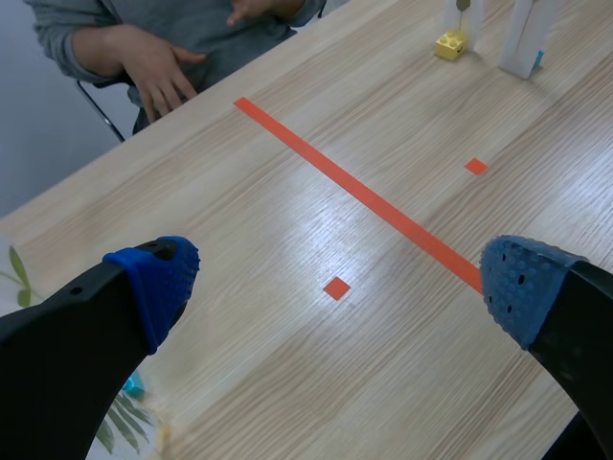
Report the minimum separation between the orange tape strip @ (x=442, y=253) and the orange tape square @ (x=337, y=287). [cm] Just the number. 8.2
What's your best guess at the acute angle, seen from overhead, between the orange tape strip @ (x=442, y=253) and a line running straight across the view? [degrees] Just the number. 49
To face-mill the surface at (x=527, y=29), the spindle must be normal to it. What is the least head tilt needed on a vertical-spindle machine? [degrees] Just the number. 90
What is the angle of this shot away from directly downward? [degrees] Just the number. 33
